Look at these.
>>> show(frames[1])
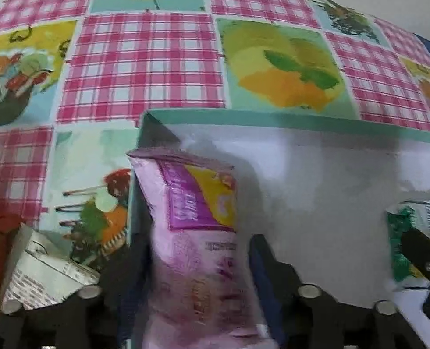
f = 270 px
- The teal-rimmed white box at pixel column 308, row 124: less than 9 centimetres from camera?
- no
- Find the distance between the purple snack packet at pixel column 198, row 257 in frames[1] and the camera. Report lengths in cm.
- Measured from the camera, the purple snack packet at pixel column 198, row 257 in frames[1] is 10 centimetres away.
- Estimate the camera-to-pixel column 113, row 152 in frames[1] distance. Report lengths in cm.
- The distance between the lens and pixel column 113, row 152 in frames[1] is 16 centimetres.
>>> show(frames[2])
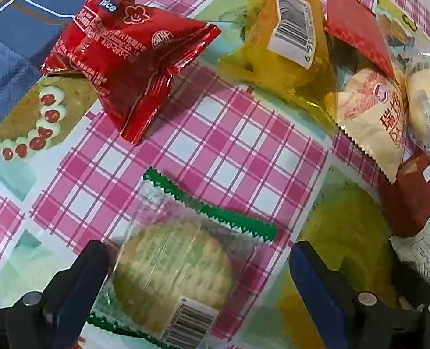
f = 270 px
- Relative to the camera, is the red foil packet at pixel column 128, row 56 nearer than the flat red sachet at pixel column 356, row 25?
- yes
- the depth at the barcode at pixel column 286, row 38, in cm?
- The camera is separated from the barcode at pixel column 286, row 38 by 11 centimetres.
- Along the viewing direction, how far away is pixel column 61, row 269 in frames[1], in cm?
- The camera sees pixel column 61, row 269 in frames[1] at a depth of 11 centimetres.
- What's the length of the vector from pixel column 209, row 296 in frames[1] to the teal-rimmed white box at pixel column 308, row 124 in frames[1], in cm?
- The vector from pixel column 209, row 296 in frames[1] to the teal-rimmed white box at pixel column 308, row 124 in frames[1] has a length of 13 centimetres.
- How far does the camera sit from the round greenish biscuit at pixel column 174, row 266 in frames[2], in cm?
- Measured from the camera, the round greenish biscuit at pixel column 174, row 266 in frames[2] is 10 centimetres away.
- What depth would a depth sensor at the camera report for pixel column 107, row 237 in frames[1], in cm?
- Pixel column 107, row 237 in frames[1] is at a depth of 14 centimetres.
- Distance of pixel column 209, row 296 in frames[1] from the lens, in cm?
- Pixel column 209, row 296 in frames[1] is at a depth of 9 centimetres.
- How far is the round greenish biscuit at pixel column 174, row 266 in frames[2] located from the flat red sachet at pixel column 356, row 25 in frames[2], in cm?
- The distance separating the round greenish biscuit at pixel column 174, row 266 in frames[2] and the flat red sachet at pixel column 356, row 25 in frames[2] is roughly 19 centimetres.
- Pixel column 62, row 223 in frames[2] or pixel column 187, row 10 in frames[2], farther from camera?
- Of pixel column 62, row 223 in frames[2] and pixel column 187, row 10 in frames[2], the more distant from the viewpoint is pixel column 187, row 10 in frames[2].
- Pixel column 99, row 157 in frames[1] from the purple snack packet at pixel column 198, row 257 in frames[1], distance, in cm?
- A string stretched from pixel column 99, row 157 in frames[1] to the purple snack packet at pixel column 198, row 257 in frames[1] would measure 10 centimetres.
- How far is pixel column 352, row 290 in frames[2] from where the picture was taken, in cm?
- From where the picture was taken, pixel column 352, row 290 in frames[2] is about 8 centimetres away.
